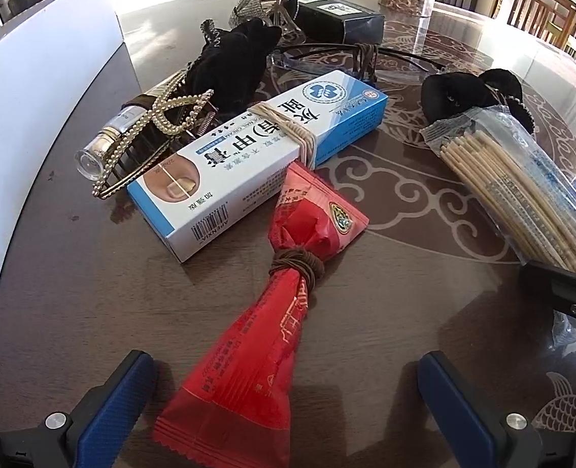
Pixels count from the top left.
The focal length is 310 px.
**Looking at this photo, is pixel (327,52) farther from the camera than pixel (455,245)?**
Yes

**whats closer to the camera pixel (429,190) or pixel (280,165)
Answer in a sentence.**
Between pixel (429,190) and pixel (280,165), the lens is nearest to pixel (280,165).

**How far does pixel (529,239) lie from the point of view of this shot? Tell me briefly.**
Pixel (529,239) appears at a camera distance of 116 mm.

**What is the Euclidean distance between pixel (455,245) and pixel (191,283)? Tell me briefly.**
The straight-line distance between pixel (455,245) and pixel (191,283) is 129 mm.

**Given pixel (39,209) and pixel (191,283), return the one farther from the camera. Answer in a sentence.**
In terms of distance to the camera, between pixel (39,209) and pixel (191,283) the larger belongs to pixel (39,209).

